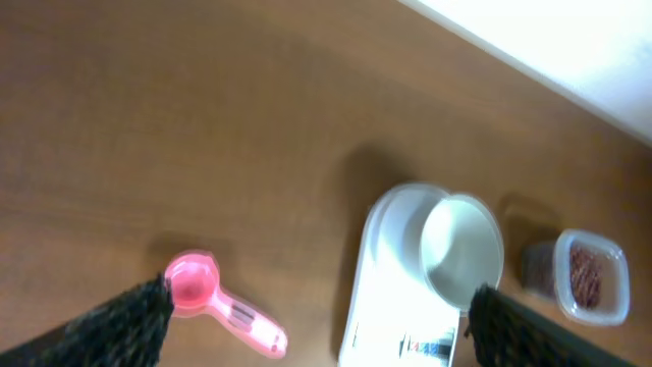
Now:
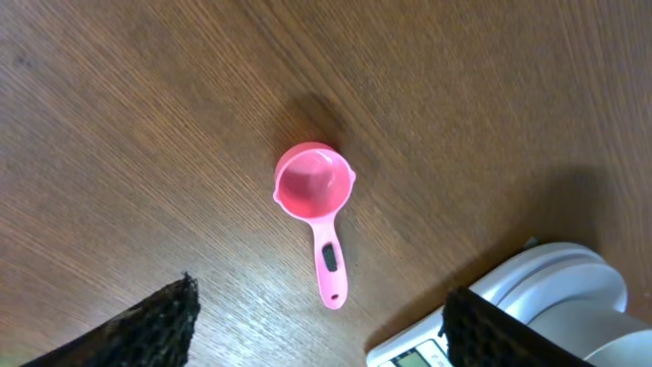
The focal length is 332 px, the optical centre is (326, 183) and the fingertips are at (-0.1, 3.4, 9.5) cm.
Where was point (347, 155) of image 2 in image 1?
[208, 245]
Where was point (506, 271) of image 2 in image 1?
[365, 237]
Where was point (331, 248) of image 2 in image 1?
[236, 309]
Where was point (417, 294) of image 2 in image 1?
[331, 295]
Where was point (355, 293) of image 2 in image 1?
[288, 327]
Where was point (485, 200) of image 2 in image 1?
[315, 209]
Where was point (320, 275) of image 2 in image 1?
[247, 340]
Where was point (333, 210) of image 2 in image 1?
[216, 286]
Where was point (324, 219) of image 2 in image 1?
[215, 295]
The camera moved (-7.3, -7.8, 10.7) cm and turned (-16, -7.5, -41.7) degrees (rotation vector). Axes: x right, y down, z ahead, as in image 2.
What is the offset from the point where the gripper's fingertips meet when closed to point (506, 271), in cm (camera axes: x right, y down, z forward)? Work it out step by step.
Same point in image 1: (365, 237)
Lens distortion: small
Corrected for the turn = (365, 237) rotated by (16, 7.5, 41.7) degrees = (392, 179)
Parallax in x = 392 - 506 = -114 px
Pixels from centre = 392 - 326 = 66 px
Depth = (focal length * move right - pixels from centre * move ahead) / parallax = (332 * (-7.3) - 66 * 10.7) / (-114) = (-2423.6 - 706.2) / (-114) = -3129.8 / (-114) = 27.5 cm
Right of the camera: about 15.1 cm
Down from the camera: about 7.3 cm
Offset = (right, down, depth) - fingertips = (15.1, 7.3, 27.5) - (-0.1, 3.4, 9.5) = (15.2, 3.9, 18.0) cm
Would the fingertips close on that exact spot? no
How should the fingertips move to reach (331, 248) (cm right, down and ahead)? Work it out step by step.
Same point in image 1: (236, 309)
Lens distortion: small
Corrected for the turn = (236, 309) rotated by (16, 7.5, 41.7) degrees = (255, 147)
Parallax in y = 147 - 248 = -101 px
Pixels from centre = 147 - 183 = -36 px
Depth = (focal length * move down - pixels from centre * move ahead) / parallax = (332 * (-7.8) - (-36) * 10.7) / (-101) = (-2589.6 - (-385.2)) / (-101) = -2204.4 / (-101) = 21.8 cm
Right of the camera = (x - centre x) * depth / focal length = (331 - 326) * 21.8 / 332 = 0.3 cm
Down from the camera = (y - centre y) * depth / focal length = (248 - 183) * 21.8 / 332 = 4.3 cm
Offset = (right, down, depth) - fingertips = (0.3, 4.3, 21.8) - (-0.1, 3.4, 9.5) = (0.4, 0.9, 12.3) cm
Would the fingertips close on that exact spot? no
